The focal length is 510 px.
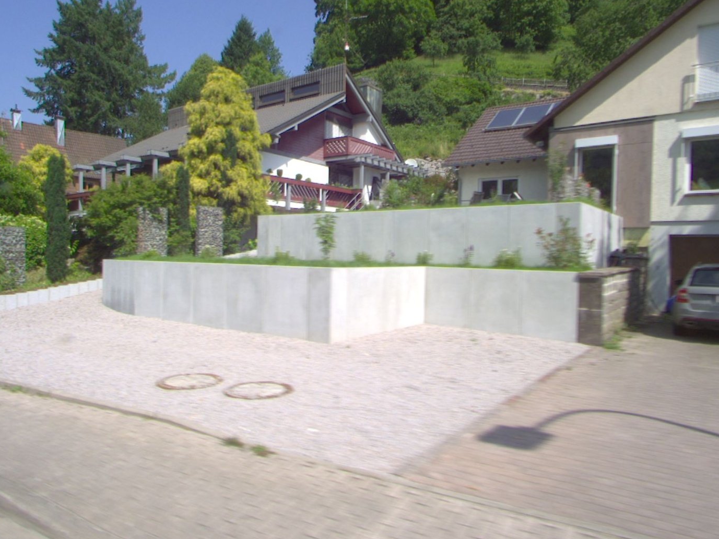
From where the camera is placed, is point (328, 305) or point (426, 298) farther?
point (426, 298)

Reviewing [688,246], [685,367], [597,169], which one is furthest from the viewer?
[597,169]

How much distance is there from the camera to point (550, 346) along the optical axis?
9.09 m

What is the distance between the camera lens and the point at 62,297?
12.7 metres

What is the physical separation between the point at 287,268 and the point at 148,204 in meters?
8.56

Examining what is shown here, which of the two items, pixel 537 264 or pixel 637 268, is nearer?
pixel 537 264

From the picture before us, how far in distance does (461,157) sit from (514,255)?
13027 millimetres

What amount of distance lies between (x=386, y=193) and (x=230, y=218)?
28.5 feet

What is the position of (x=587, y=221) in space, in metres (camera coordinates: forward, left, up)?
(11.20, -4.77, 0.98)

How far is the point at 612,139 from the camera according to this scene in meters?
15.3

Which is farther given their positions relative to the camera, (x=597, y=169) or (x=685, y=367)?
(x=597, y=169)

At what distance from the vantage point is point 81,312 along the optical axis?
11213mm

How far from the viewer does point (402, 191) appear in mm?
24871

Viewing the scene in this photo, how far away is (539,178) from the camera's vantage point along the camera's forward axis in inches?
827

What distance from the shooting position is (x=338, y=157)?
27.1m

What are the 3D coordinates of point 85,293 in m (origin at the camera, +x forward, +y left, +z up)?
(12.97, 7.21, -0.61)

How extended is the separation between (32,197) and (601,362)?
22101mm

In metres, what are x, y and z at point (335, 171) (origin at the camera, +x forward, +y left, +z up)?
(28.01, 1.36, 5.14)

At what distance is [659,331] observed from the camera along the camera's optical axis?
11759 millimetres

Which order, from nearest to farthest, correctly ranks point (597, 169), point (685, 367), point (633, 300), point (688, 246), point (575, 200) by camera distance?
1. point (685, 367)
2. point (575, 200)
3. point (633, 300)
4. point (688, 246)
5. point (597, 169)

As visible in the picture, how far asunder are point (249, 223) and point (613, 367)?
18.5m

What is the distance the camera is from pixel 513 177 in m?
21.6

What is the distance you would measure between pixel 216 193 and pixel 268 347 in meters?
12.8
